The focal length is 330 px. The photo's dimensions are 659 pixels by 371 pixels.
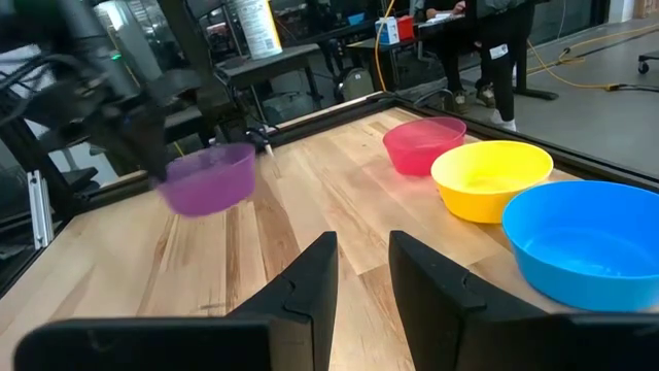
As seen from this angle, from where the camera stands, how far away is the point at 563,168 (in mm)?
397

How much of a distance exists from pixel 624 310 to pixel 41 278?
26.49 inches

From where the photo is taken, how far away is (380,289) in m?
0.309

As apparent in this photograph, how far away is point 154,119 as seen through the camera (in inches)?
14.65

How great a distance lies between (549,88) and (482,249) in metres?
3.112

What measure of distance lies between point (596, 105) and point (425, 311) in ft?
9.600

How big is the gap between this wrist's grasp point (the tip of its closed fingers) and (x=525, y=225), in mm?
254

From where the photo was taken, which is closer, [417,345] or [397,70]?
[417,345]

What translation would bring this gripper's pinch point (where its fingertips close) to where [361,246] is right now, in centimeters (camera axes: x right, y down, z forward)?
(1.8, 4.6, 25.9)

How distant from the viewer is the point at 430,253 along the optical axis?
0.088 m

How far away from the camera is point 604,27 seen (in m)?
3.800

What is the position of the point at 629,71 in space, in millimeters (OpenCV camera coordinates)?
(2313, -911, 2629)

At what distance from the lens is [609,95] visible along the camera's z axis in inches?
94.86

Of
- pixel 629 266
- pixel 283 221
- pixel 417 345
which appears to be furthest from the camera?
pixel 283 221

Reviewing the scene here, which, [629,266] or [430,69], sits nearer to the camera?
[629,266]

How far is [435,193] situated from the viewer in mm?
426

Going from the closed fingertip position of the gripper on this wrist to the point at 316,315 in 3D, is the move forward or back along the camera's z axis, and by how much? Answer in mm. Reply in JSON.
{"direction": "back", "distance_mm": 47}

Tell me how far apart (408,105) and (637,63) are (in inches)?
124.30

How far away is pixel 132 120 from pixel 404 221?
0.316 m

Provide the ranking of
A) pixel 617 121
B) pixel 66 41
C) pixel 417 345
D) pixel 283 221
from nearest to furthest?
pixel 417 345, pixel 66 41, pixel 283 221, pixel 617 121

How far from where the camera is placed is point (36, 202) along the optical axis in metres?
0.610

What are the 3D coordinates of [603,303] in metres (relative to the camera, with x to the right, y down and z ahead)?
(0.182, 0.079, 0.226)

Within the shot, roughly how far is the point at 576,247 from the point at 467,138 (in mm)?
279

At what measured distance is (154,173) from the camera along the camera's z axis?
38.6 cm

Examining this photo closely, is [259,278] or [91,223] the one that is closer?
[259,278]

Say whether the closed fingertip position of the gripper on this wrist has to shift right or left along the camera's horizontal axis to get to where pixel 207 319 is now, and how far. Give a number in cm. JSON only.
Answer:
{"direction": "left", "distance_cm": 2.4}

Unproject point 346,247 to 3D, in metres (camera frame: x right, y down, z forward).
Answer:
(0.012, 0.066, 0.373)
